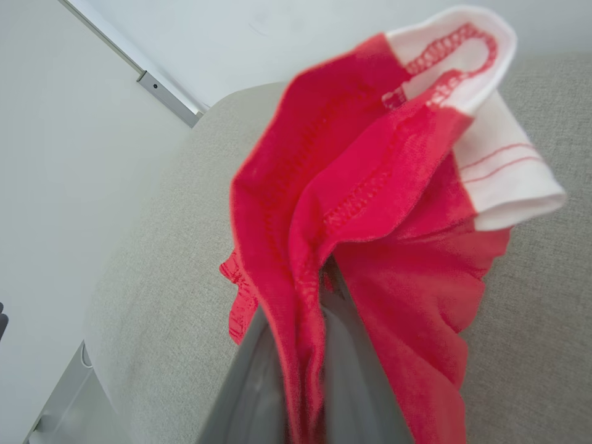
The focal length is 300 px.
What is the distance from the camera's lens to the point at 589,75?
197 millimetres

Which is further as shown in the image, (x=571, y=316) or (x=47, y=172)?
(x=47, y=172)

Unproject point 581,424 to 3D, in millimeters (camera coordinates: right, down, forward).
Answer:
(126, 90, 119)

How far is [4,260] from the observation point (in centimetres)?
72.8

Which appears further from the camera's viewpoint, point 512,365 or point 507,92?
point 507,92

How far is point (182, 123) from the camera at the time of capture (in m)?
0.947

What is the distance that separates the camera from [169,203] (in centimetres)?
47.6

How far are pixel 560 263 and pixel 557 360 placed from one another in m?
0.050

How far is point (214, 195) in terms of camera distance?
1.281 ft

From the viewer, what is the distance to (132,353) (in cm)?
35.4

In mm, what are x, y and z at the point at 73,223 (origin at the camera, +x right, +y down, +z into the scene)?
(-579, 4, 815)

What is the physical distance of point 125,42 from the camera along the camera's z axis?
809mm

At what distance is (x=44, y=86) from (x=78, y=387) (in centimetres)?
80.6

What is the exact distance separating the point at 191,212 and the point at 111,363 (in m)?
0.208

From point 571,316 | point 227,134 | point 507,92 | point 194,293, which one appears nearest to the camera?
point 571,316

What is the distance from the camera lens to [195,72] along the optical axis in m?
0.814

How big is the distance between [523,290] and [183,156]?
20.93 inches
